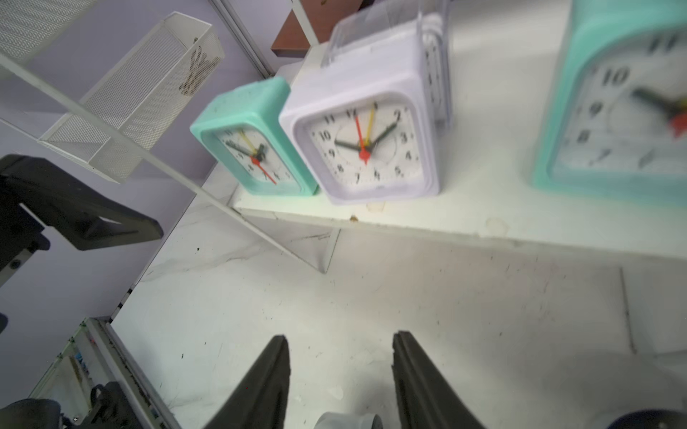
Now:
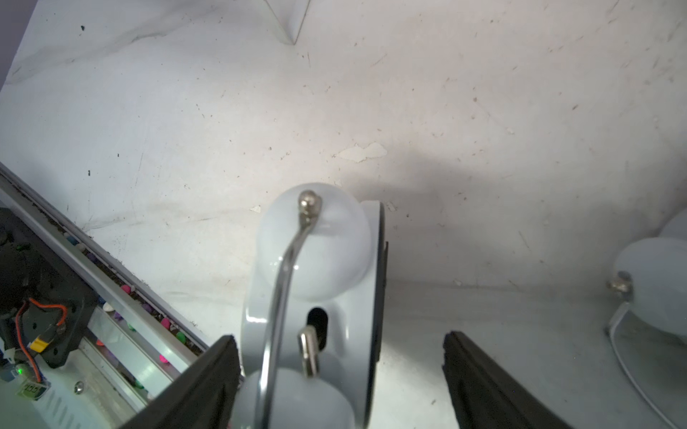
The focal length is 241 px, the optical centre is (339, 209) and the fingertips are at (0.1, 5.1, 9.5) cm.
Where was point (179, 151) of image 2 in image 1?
[247, 344]
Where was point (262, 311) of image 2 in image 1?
out of view
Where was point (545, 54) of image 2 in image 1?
[475, 295]
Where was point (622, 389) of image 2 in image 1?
out of view
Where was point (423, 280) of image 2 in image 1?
out of view
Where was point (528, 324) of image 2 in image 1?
out of view
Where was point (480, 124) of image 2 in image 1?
[444, 342]
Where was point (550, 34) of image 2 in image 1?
[475, 282]
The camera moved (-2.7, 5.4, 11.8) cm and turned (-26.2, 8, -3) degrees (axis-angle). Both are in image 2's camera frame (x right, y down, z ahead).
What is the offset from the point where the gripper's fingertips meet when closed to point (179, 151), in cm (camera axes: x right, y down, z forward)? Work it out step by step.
In image 1: (247, 344)
Lens distortion: small, but non-square pixels can throw off triangulation
Depth by eye ≈ 21.8 cm
Right of the camera ≈ -14.5 cm
Down from the camera ≈ -4.9 cm
From the fingertips = (right, down, depth) − fingertips = (-14.5, -4.9, 21.8) − (0.1, 5.1, 9.5) = (-14.6, -10.0, 12.3) cm
Between the fingers? no
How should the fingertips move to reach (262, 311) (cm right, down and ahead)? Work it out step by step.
In image 1: out of view, so can't triangulate
Depth by eye ≈ 7.8 cm
Right of the camera ≈ -2.5 cm
Down from the camera ≈ 3.1 cm
From the fingertips = (right, down, depth) − fingertips = (-2.5, 3.1, 7.8) − (0.1, 5.1, 9.5) = (-2.6, -2.0, -1.7) cm
Between the fingers? no
